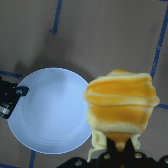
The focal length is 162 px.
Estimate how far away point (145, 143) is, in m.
0.399
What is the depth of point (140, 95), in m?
0.133
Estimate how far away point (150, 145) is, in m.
0.399
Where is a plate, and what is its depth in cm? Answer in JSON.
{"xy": [52, 111], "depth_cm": 39.3}
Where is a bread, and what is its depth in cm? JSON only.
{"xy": [121, 104], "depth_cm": 13.0}
